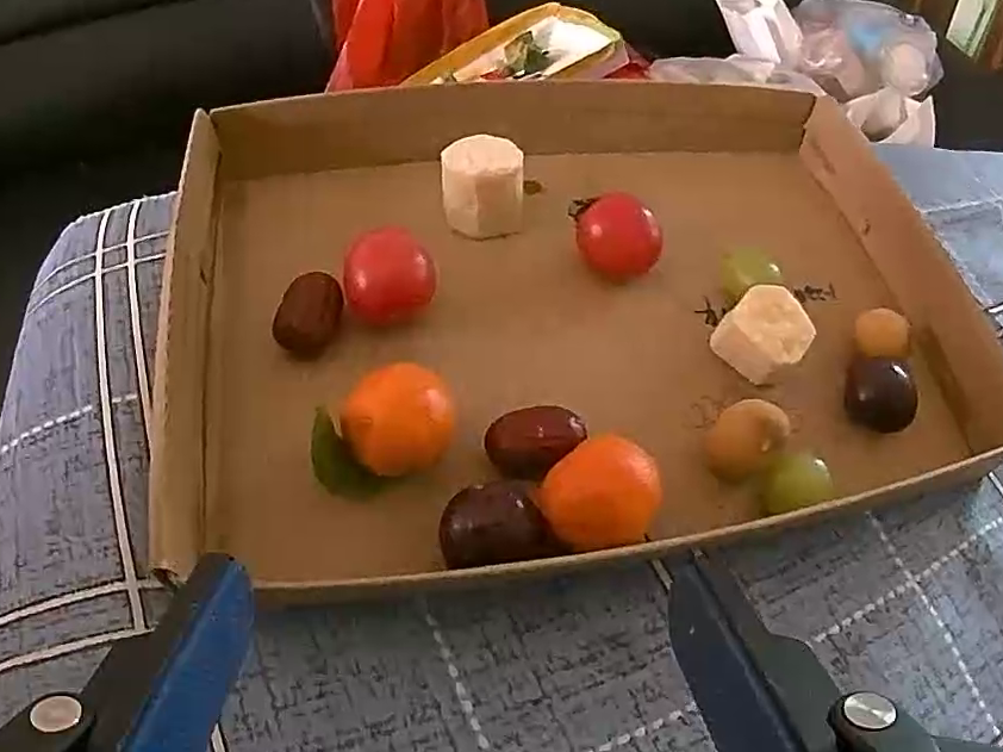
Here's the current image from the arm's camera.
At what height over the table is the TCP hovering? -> 8.0 cm
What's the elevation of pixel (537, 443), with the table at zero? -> 2.0 cm
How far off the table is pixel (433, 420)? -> 2.9 cm
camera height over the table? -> 20.3 cm
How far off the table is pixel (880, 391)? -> 2.4 cm
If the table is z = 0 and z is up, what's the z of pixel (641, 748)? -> 0.0 cm
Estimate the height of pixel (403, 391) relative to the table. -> 3.3 cm
